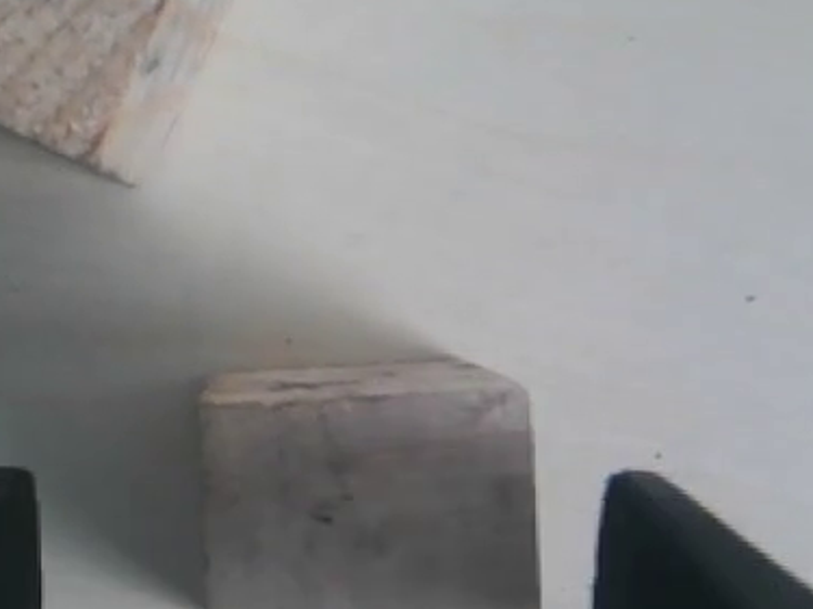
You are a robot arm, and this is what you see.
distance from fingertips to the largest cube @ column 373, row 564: 0.4 inches
